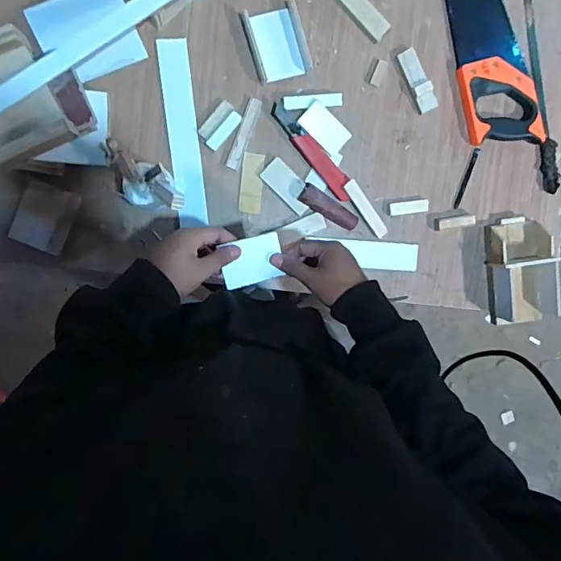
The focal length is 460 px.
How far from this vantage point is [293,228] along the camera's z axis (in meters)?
0.72

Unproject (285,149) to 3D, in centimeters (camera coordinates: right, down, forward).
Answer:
(0.8, -19.9, 70.6)

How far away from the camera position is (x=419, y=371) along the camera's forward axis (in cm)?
48.3

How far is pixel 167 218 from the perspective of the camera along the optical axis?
2.292 ft

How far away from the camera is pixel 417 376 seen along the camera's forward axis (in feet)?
1.57

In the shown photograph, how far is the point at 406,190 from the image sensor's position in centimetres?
74.4

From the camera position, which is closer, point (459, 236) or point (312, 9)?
point (312, 9)

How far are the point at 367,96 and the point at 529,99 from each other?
0.831ft

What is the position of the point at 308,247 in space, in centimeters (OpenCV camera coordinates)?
(3.4, -4.1, 56.7)

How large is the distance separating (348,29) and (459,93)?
198 mm

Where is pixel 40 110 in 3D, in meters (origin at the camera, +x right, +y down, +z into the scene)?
(-0.287, -0.203, 0.556)

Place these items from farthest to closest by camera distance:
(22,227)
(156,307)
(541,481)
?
(541,481)
(22,227)
(156,307)

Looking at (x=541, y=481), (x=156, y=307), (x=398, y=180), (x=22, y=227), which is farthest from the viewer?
(x=541, y=481)

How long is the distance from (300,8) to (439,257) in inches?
17.45

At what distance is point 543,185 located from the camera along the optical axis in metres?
0.76

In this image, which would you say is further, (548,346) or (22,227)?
(548,346)

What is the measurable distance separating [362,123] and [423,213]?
17.2cm

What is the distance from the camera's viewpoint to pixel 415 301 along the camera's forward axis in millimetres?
762

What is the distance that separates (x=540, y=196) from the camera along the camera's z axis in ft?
2.54

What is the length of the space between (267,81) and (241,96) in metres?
0.04

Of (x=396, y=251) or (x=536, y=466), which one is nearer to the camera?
(x=396, y=251)

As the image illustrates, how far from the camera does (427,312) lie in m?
1.58

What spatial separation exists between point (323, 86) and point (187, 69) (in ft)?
0.67
